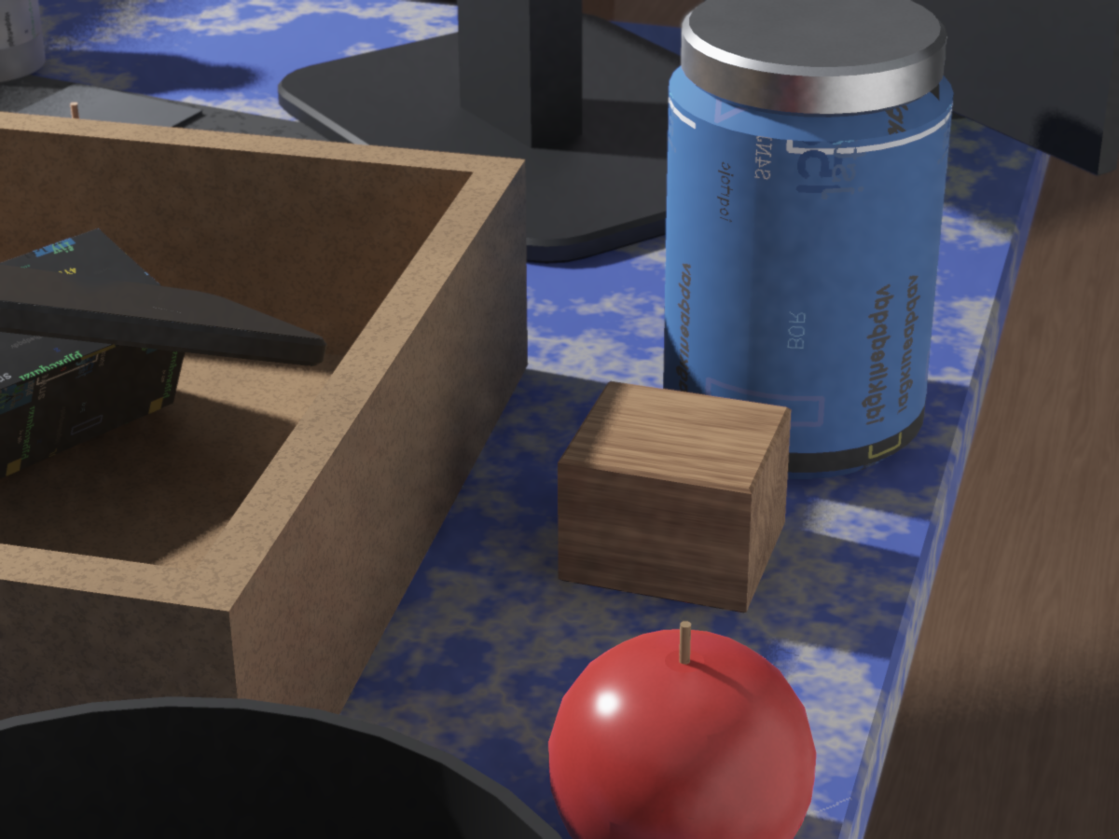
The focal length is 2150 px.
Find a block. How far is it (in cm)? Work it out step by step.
Pixel: (673, 495)
Edges: (655, 596), (686, 392)
Size in pixels = √((686 - 655)² + (596 - 392)²) = 206 px
Physical size ≈ 6.1 cm
Distance = focal length · physical size / size in pixels = 2150 · 6.1 / 206 = 63.7 cm
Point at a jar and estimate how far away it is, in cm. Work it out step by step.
Pixel: (808, 217)
Edges: (666, 235), (939, 241)
Size in pixels = √((939 - 666)² + (241 - 235)²) = 273 px
Physical size ≈ 8.2 cm
Distance = focal length · physical size / size in pixels = 2150 · 8.2 / 273 = 64.6 cm
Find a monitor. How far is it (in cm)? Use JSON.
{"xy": [622, 109], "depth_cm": 90.8}
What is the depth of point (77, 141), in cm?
71.3
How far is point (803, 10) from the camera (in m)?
0.640
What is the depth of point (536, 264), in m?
0.801
